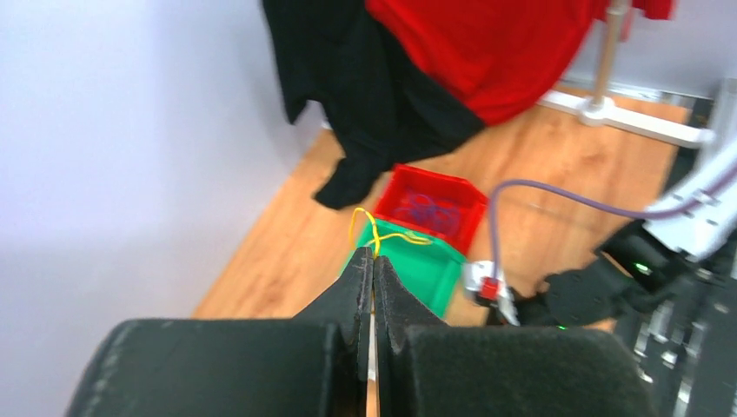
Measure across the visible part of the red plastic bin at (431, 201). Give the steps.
Actual size: about 18.0 cm
Edges: (388, 184), (478, 223)
Size in pixels = sqrt((478 - 388)^2 + (223 - 184)^2) = 98 px
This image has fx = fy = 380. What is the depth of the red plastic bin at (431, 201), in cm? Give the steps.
Depth = focal length * actual size / size in pixels = 380 * 18.0 / 98 = 69.8 cm
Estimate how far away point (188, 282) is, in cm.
76.1
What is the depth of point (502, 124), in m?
0.789
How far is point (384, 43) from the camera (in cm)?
68.4
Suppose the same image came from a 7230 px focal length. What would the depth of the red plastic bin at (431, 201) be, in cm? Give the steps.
Depth = focal length * actual size / size in pixels = 7230 * 18.0 / 98 = 1328.0 cm
